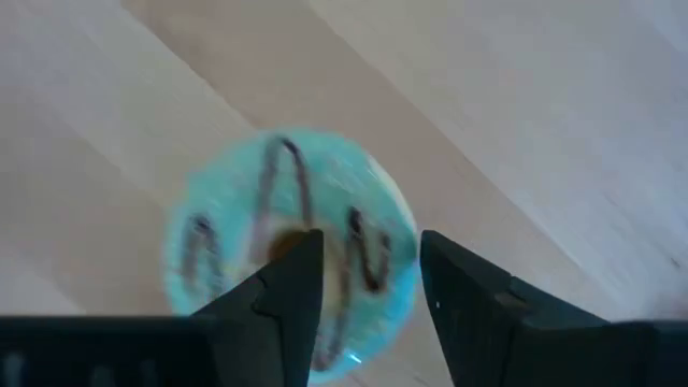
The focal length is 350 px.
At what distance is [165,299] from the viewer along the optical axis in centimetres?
13.3

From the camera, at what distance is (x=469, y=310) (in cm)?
7.8

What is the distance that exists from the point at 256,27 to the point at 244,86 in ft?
0.08

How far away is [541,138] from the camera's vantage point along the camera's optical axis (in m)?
0.14

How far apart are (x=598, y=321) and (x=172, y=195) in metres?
0.13

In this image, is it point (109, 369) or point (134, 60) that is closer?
point (109, 369)

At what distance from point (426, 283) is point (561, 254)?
0.250ft

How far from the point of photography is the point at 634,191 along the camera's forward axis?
0.14 m

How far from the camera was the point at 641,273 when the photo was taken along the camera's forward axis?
145mm

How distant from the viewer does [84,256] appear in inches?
5.14

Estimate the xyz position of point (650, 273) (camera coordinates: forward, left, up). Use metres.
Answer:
(0.145, -0.129, -0.034)

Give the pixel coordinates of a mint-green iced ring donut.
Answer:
[287, 242]

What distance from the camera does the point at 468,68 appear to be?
0.14 m

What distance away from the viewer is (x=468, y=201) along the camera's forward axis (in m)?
0.14

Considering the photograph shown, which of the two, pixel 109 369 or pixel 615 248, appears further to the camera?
pixel 615 248

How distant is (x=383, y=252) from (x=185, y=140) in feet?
0.28

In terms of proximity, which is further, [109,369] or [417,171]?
[417,171]

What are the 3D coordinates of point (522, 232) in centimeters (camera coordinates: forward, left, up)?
(14.1, -7.3, -1.6)
